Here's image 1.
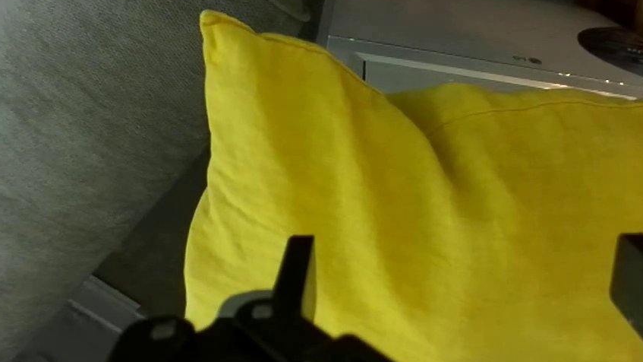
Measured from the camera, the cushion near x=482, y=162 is 31.8cm away.
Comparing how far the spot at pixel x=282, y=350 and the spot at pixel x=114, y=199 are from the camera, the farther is the spot at pixel x=114, y=199.
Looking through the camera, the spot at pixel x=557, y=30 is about 76.4cm away.
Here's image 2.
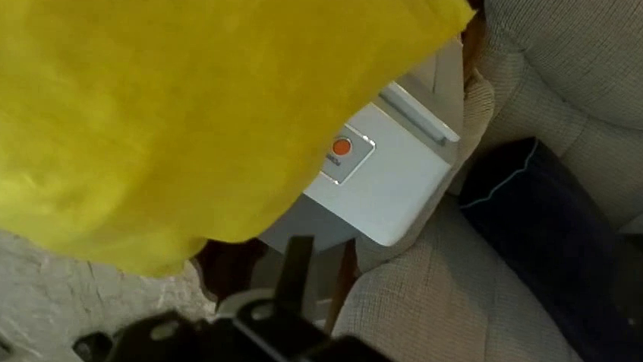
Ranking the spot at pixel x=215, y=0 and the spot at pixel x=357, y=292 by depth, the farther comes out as the spot at pixel x=357, y=292.
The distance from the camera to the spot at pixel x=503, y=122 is 88.5cm.
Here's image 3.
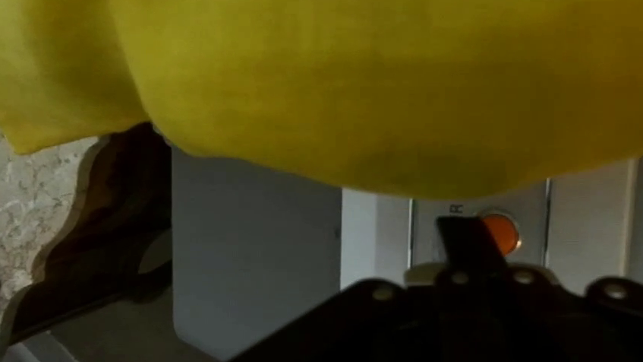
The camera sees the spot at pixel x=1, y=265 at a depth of 66.6cm.
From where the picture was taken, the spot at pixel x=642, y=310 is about 10.9cm away.
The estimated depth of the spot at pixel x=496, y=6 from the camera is 8.0cm.
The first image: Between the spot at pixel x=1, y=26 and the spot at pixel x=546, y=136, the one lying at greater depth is the spot at pixel x=1, y=26.
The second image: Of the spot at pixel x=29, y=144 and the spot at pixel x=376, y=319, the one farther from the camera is the spot at pixel x=376, y=319.
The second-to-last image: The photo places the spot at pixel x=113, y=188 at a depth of 31.7cm.
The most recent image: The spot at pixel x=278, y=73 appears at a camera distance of 10.5cm.
